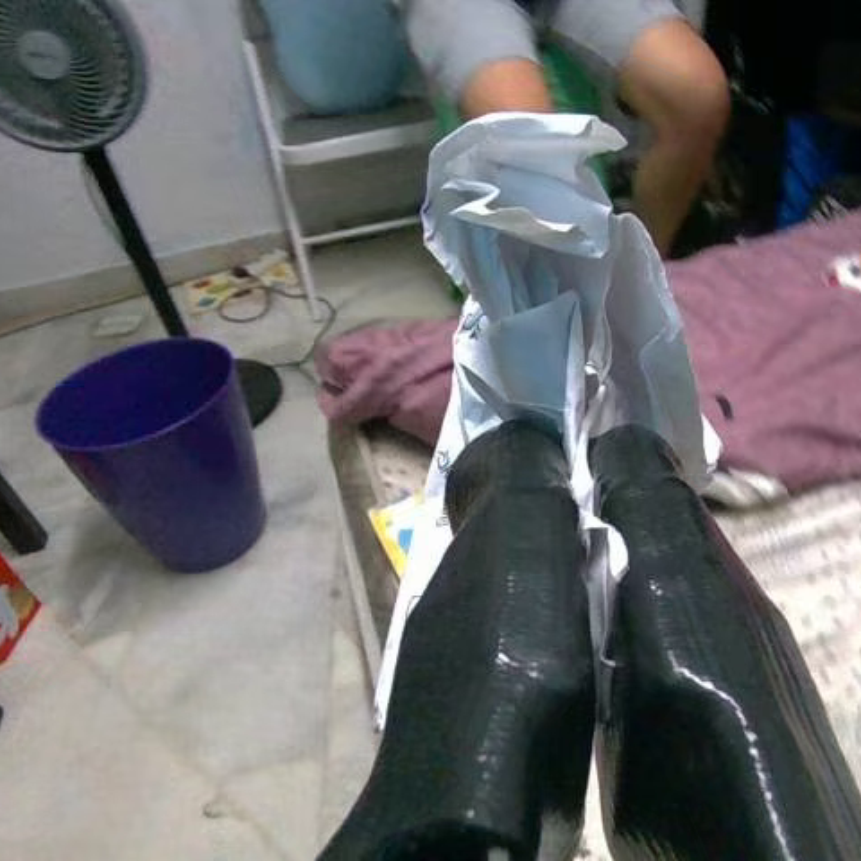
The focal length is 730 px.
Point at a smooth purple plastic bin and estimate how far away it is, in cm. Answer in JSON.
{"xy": [174, 440], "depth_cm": 91.6}
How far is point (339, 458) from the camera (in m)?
0.716
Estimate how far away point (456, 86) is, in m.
1.038
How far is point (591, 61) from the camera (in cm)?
112.7
